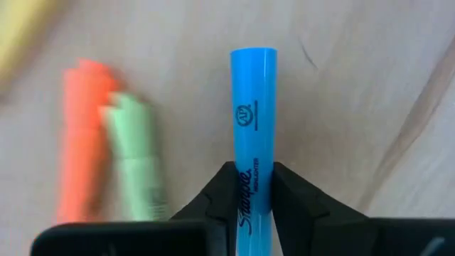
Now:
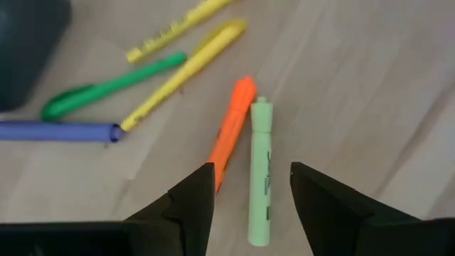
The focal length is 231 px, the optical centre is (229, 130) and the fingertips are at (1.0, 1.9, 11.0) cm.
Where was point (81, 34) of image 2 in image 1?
out of view
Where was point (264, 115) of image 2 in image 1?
[130, 129]
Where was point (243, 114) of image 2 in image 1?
[95, 128]
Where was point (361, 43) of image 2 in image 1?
out of view
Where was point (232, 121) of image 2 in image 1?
[74, 146]
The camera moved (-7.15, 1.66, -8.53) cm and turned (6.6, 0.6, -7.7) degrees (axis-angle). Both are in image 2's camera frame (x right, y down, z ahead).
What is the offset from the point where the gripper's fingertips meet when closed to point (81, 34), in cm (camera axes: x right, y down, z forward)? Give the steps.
Match in image 1: out of view, so can't triangulate
Estimated depth ≈ 20.6 cm
Right of the camera ≈ -13.4 cm
Down from the camera ≈ -8.7 cm
Offset = (right, down, depth) - fingertips = (-13.4, -8.7, 20.6) - (1.0, 1.9, 11.0) = (-14.4, -10.6, 9.6) cm
If I closed now, would that point be between the fingertips? no
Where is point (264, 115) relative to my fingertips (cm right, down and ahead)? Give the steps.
Match in image 1: (130, 129)
Lens distortion: small
Corrected for the turn = (130, 129) rotated by (-6.6, -0.6, 7.7) degrees = (126, 142)
Shift in x = 126 - 264 = -138 px
Pixels from centre = 126 - 229 = -103 px
Depth = (focal length * move right - pixels from centre * move ahead) / shift = (231 * (-7.15) - (-103) * (-8.53)) / (-138) = (-1651.65 - 878.59) / (-138) = -2530.24 / (-138) = 18.3 cm
Right of the camera = (x - centre x) * depth / focal length = (264 - 229) * 18.3 / 231 = 2.8 cm
Down from the camera = (y - centre y) * depth / focal length = (115 - 130) * 18.3 / 231 = -1.2 cm
Offset = (right, down, depth) - fingertips = (2.8, -1.2, 18.3) - (1.0, 1.9, 11.0) = (1.8, -3.1, 7.3) cm
If I closed now, would that point be between the fingertips? no
